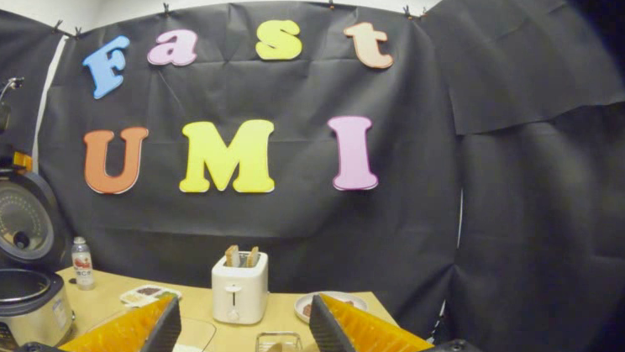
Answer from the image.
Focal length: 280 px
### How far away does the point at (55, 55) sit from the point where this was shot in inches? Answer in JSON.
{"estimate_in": 33.1}

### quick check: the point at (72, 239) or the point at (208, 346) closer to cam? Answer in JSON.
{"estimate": "point at (208, 346)"}

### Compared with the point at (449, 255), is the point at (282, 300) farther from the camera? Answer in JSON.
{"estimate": false}

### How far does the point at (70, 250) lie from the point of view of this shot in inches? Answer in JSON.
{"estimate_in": 28.3}

